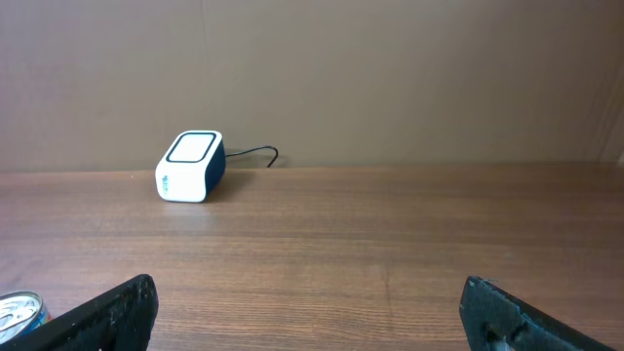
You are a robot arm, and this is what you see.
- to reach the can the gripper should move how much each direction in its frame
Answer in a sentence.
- I can touch the can with my fingertips by moving 0.263 meters to the left, 0.167 meters down and 0.136 meters forward.
